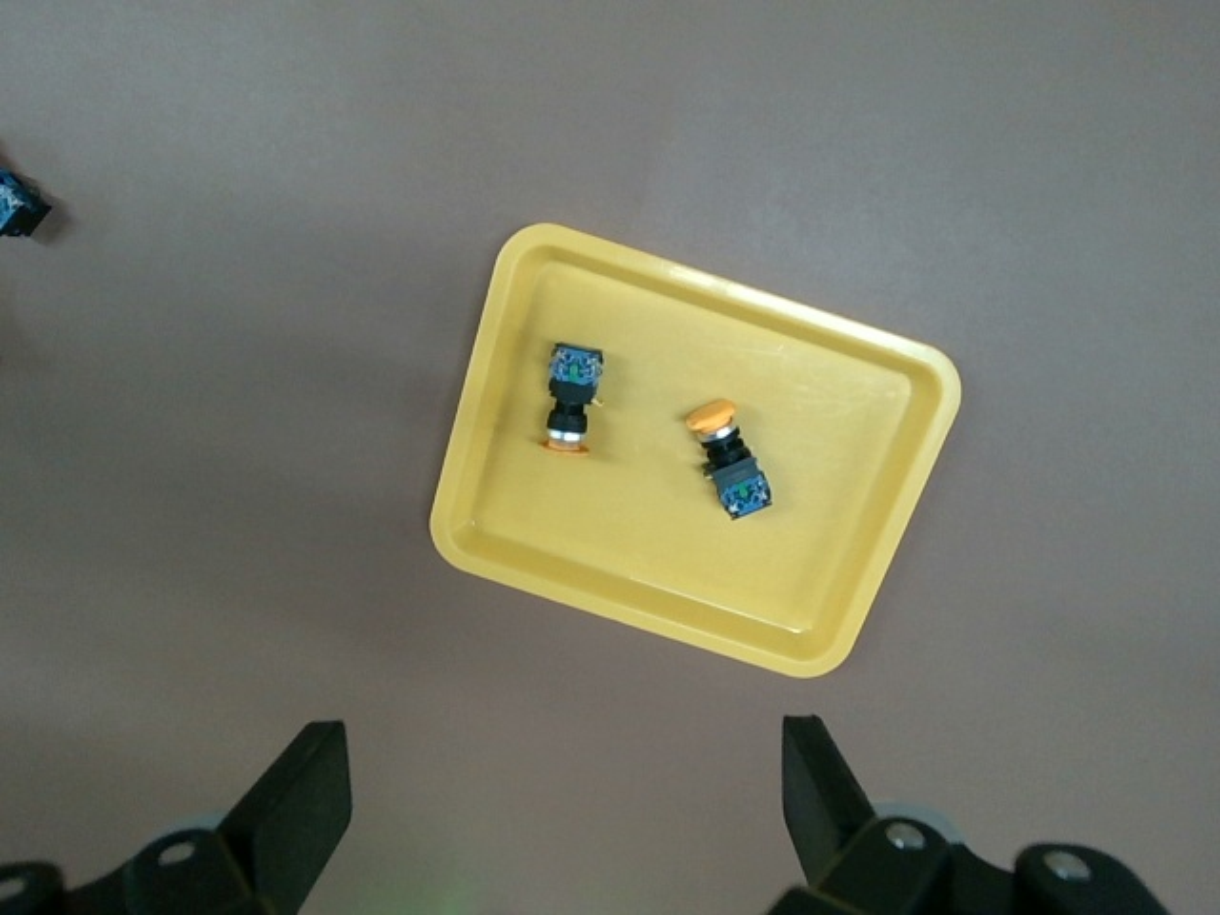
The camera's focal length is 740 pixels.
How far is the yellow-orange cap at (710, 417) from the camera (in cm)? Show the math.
Actual size ~ 3.4 cm
Opposite edges: (690, 428), (734, 406)
Size in the image = sqrt((734 - 690)**2 + (428 - 406)**2) = 49 px
Depth = focal length * actual size / size in the image = 740 * 3.4 / 49 = 51.3 cm
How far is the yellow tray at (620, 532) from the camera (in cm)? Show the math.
Actual size ~ 33.1 cm
Opposite edges: (465, 383), (904, 526)
Size in the image = sqrt((904 - 465)**2 + (526 - 383)**2) = 462 px
Depth = focal length * actual size / size in the image = 740 * 33.1 / 462 = 53.0 cm
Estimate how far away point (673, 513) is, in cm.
56.6
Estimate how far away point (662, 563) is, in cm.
57.7
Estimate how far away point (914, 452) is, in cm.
51.7
